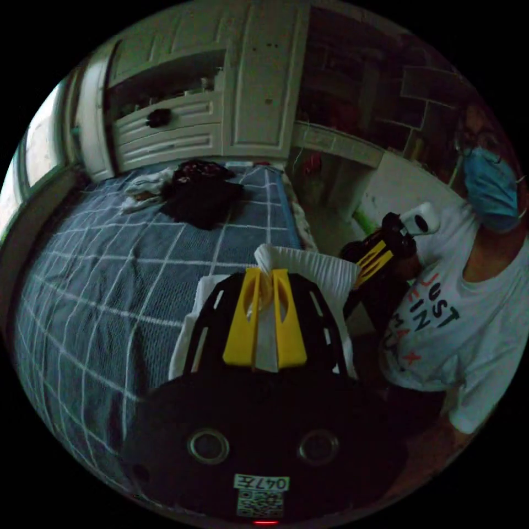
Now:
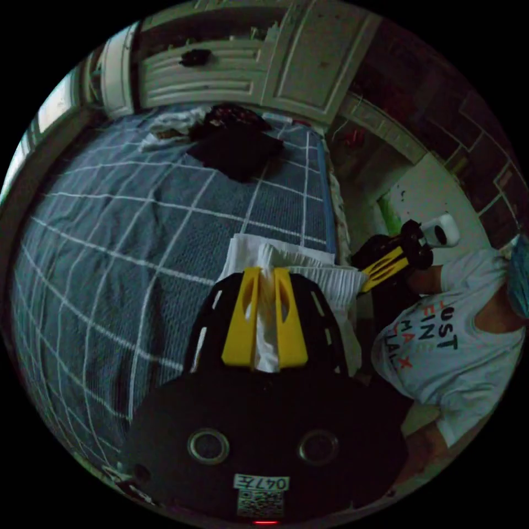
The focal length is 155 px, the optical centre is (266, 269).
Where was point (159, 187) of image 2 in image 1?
[138, 245]
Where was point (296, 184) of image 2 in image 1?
[259, 221]
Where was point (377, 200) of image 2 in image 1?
[352, 215]
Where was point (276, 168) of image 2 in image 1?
[239, 211]
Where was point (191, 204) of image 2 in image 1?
[165, 257]
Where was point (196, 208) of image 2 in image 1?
[169, 260]
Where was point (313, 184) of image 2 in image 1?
[276, 217]
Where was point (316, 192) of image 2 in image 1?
[279, 223]
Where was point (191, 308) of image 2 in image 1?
[169, 350]
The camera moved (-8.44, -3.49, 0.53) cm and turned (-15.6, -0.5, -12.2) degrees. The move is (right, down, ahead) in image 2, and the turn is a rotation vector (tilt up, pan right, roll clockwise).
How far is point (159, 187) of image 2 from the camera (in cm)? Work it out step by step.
Same point in image 1: (138, 245)
Lens distortion: too large to triangulate
Depth by eye ≈ 44.2 cm
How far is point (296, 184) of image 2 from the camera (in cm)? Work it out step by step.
Same point in image 1: (259, 221)
Lens distortion: too large to triangulate
Depth by eye ≈ 57.9 cm
